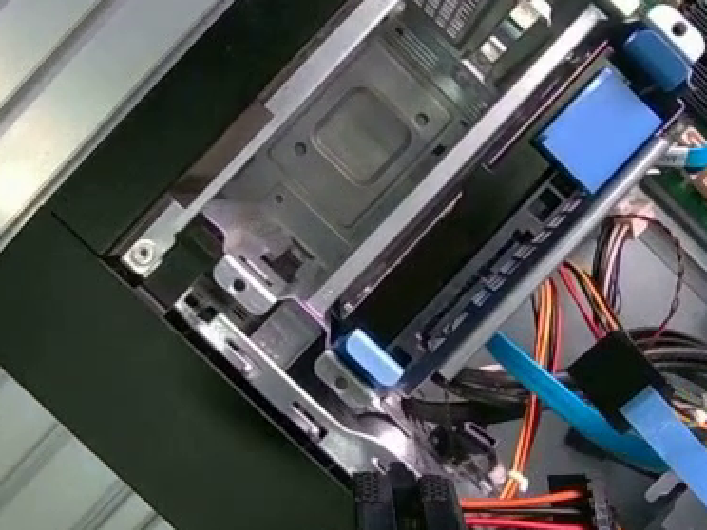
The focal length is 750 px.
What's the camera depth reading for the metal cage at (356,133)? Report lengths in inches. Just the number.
13.5
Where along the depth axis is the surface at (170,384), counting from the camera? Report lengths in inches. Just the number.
7.0
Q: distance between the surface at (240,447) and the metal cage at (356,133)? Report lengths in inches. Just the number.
7.7
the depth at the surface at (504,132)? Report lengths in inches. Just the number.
7.6
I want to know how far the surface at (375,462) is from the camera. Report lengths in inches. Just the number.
7.3
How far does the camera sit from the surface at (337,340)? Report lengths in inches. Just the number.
7.7
